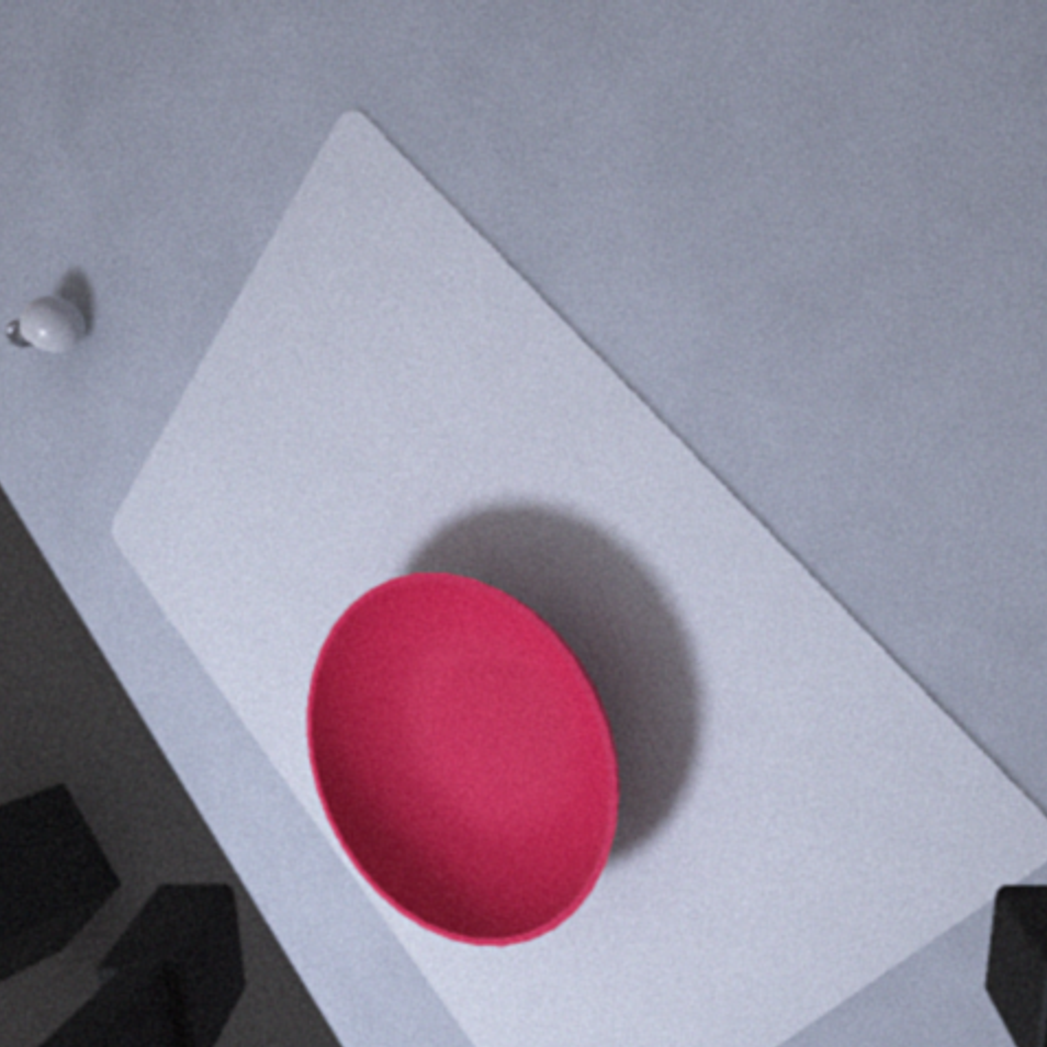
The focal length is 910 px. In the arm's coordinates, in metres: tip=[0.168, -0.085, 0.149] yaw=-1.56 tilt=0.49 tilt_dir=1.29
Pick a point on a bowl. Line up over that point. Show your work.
Bowl: pixel (464, 758)
Going straight down, the gripper lands at: (900, 618)
Error right in the picture ~ -0.170 m
Error up in the picture ~ -0.073 m
Picture right, in the arm's axes = (cos(yaw), sin(yaw)) = (cos(-1.56), sin(-1.56)) = (0.011, -1.000)
Picture up, in the arm's axes = (-sin(yaw), cos(yaw)) = (1.000, 0.011)
Move = error right * picture right + error up * picture up = -0.170 * (0.011, -1.000) + (-0.073) * (1.000, 0.011) = (-0.075, 0.169) m
Goal = tip + move = (0.168, -0.085) + (-0.075, 0.169) = (0.093, 0.084) m
Length of the move = sqrt((-0.075)**2 + 0.169**2) = 0.185 m
Already lined up (within 0.02 m)? 0.185 >= 0.02, so no
